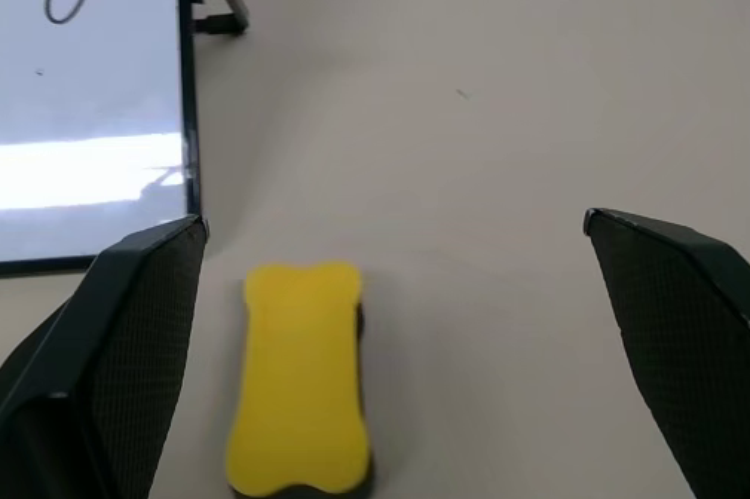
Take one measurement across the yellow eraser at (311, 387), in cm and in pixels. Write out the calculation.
Physical size ≈ 3.3 cm
Opposite edges: (240, 391), (359, 386)
Size in the image = √((359 − 240)² + (391 − 386)²) = 119 px
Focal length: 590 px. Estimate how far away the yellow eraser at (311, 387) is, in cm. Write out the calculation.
Distance = focal length × physical size ÷ size in the image = 590 × 3.3 ÷ 119 = 16.4 cm
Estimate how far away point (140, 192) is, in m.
0.21
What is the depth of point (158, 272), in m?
0.08
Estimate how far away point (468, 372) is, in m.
0.18
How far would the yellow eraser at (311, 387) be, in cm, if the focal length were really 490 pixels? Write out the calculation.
Distance = focal length × physical size ÷ size in the image = 490 × 3.3 ÷ 119 = 13.6 cm
